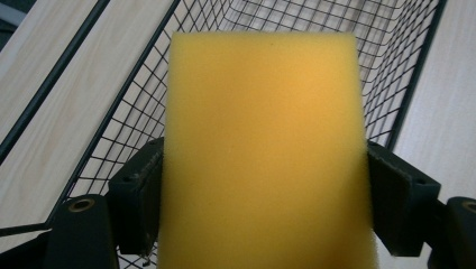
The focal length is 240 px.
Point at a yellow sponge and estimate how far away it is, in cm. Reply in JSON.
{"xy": [264, 146], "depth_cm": 7.8}
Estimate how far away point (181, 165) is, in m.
0.078
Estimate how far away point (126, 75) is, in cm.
23.4
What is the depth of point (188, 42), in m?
0.083
